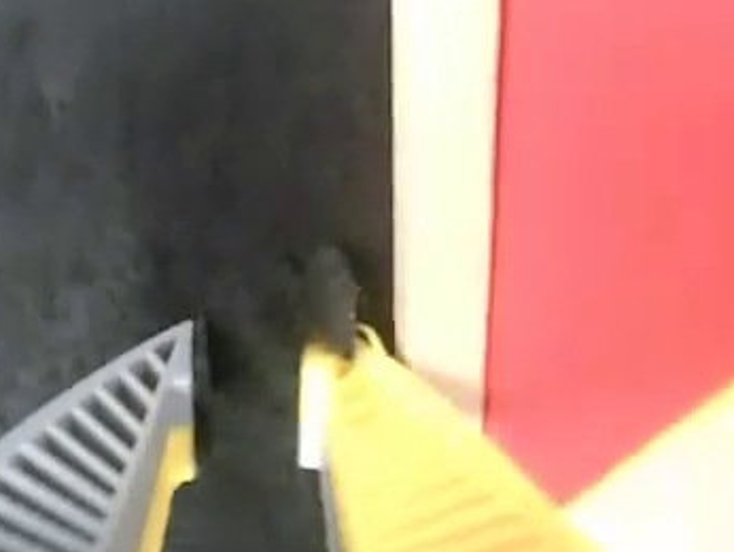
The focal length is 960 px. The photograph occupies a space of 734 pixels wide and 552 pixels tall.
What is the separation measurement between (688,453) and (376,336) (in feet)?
0.14

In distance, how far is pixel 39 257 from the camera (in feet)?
0.36

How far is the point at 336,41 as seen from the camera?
104 mm

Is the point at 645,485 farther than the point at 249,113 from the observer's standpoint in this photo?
Yes

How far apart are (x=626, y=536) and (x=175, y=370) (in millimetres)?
66

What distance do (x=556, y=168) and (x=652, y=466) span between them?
0.04m

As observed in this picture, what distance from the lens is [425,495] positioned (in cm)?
9.6

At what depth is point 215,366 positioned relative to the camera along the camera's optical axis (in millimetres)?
120

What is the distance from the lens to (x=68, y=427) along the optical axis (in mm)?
103

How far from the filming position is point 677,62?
10.4 cm

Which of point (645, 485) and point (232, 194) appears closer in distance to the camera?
point (232, 194)

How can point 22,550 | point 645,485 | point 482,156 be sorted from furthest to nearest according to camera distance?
point 645,485 > point 482,156 > point 22,550

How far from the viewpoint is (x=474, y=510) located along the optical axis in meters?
0.10

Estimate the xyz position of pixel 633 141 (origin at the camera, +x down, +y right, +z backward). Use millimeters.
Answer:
(-15, 28, -108)

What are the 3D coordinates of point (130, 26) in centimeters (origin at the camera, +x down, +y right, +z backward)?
(-2.7, -2.5, -10.0)

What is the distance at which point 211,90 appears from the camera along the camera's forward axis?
0.10 metres

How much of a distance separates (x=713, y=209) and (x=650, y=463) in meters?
0.04

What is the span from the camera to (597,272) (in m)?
0.12

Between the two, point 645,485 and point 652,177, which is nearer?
point 652,177

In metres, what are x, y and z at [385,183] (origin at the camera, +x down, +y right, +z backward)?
(-0.011, 0.002, -0.113)

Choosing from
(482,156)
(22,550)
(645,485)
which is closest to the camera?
(22,550)

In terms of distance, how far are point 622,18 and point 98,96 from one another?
56 mm
